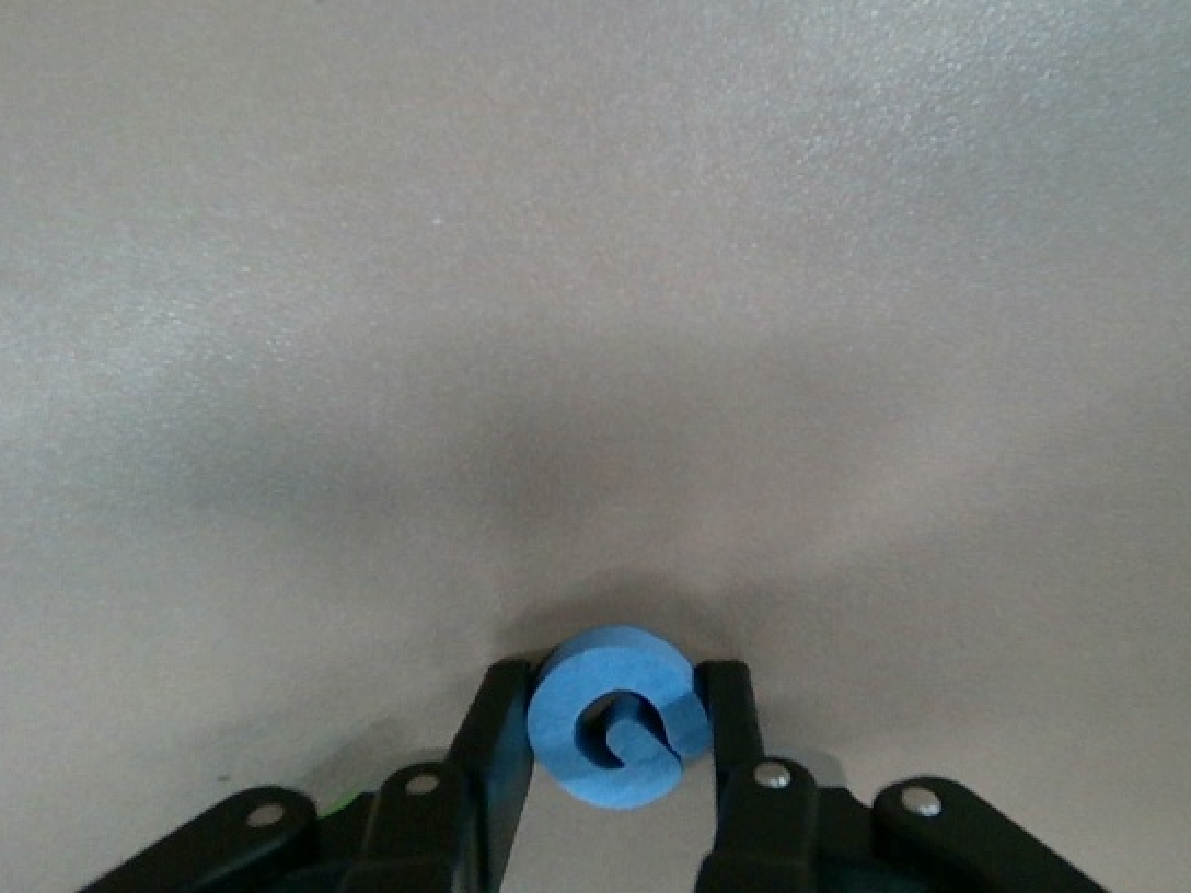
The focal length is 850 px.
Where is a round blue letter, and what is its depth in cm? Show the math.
Position in the image: (618, 721)
Endpoints: (555, 652), (679, 776)
Span in pixels = sqrt((679 - 555)^2 + (776 - 652)^2) = 175 px
Physical span: about 3.1 cm
Distance = focal length * physical span / span in pixels = 850 * 3.1 / 175 = 15.1 cm
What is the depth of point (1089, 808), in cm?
16.0
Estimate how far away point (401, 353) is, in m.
0.146
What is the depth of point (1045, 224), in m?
0.142
